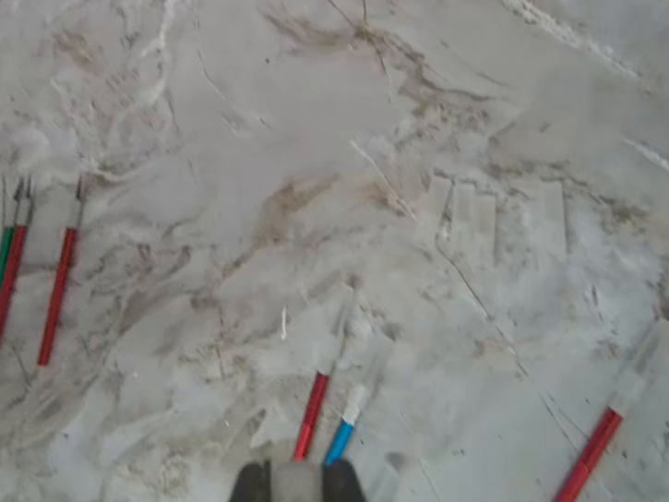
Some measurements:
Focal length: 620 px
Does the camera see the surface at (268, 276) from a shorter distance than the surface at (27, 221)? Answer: yes
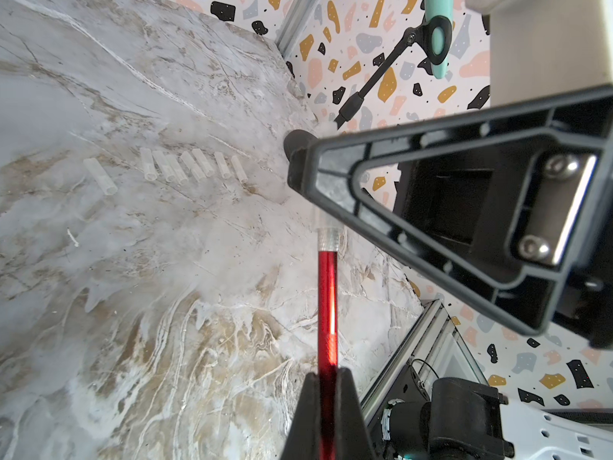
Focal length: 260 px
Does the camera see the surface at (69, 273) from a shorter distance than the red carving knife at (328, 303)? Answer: no
